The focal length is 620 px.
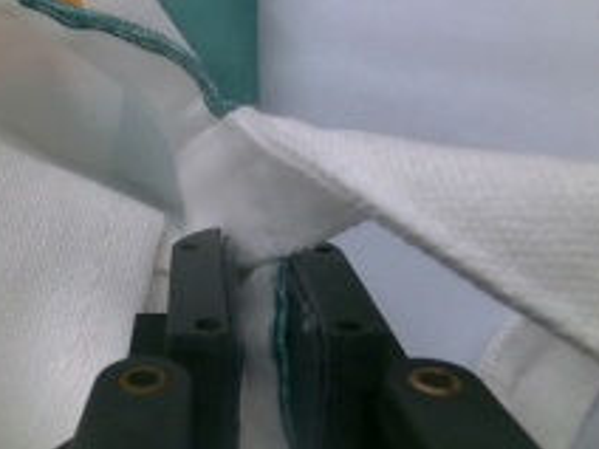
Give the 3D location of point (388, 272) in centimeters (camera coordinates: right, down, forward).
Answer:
(1.8, 1.0, 13.1)

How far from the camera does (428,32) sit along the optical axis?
6.96 inches

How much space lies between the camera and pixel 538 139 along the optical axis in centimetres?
15.7

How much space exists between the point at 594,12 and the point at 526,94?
34mm

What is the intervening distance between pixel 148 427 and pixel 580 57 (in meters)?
0.151

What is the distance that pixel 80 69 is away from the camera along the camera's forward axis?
0.364ft

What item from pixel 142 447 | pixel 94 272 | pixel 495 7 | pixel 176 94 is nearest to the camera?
pixel 142 447

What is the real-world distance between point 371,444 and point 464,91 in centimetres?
11.0

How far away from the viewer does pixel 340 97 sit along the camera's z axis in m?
0.167

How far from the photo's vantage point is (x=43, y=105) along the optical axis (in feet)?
0.354

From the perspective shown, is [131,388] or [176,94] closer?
[131,388]

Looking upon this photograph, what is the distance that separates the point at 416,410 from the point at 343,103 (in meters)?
0.111

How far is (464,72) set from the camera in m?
0.169

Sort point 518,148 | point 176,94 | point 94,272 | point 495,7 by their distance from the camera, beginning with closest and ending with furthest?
point 94,272 < point 176,94 < point 518,148 < point 495,7

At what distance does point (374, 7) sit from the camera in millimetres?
183

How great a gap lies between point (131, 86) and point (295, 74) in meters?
0.068

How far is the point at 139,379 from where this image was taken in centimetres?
7.0

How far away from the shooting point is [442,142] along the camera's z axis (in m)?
0.158

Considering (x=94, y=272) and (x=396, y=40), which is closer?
(x=94, y=272)

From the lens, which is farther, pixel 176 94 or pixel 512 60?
pixel 512 60

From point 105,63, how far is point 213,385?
68 millimetres

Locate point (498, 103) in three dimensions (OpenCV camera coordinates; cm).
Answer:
(4.8, -3.0, 16.3)

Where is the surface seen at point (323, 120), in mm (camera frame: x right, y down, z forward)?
(6, -27, 165)
